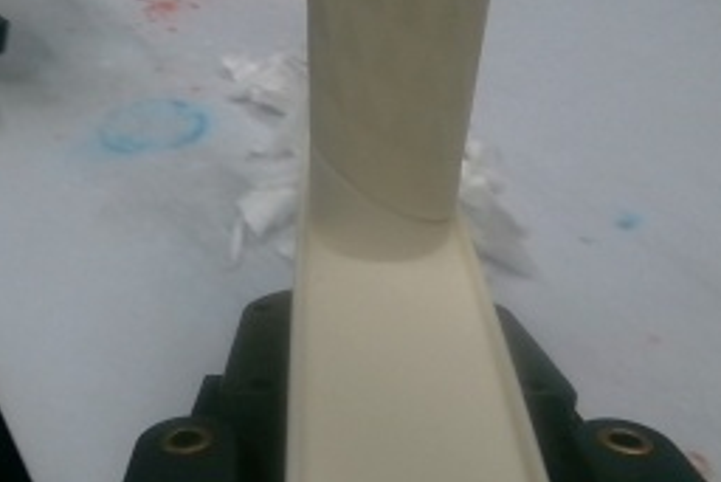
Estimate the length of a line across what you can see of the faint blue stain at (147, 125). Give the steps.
True size ≈ 5.0 cm
Edges: (99, 133), (207, 117)
Apparent size = sqrt((207 - 99)^2 + (133 - 117)^2) = 109 px
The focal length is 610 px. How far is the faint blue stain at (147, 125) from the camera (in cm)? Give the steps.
Distance = focal length * true size / apparent size = 610 * 5.0 / 109 = 28.0 cm
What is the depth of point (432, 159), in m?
0.10
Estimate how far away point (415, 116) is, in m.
0.10
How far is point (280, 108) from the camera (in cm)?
28.8
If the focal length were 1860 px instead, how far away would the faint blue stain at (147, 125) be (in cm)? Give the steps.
Distance = focal length * true size / apparent size = 1860 * 5.0 / 109 = 85.3 cm
